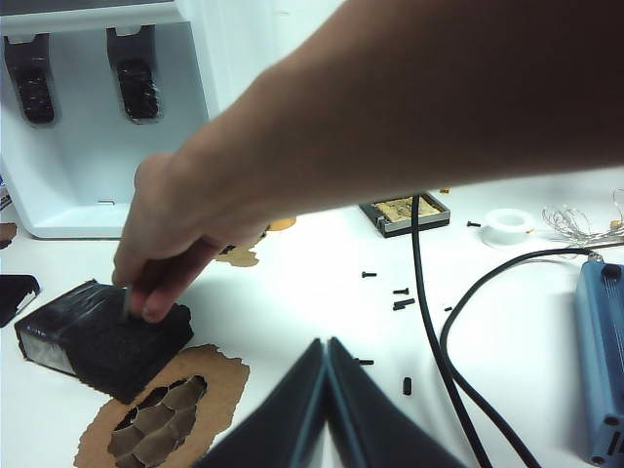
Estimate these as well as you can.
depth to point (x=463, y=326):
0.33 meters
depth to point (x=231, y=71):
0.42 meters
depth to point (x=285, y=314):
0.36 meters
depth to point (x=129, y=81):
0.39 meters
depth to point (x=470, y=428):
0.25 meters
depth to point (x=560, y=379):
0.29 meters
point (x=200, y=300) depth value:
0.38 meters
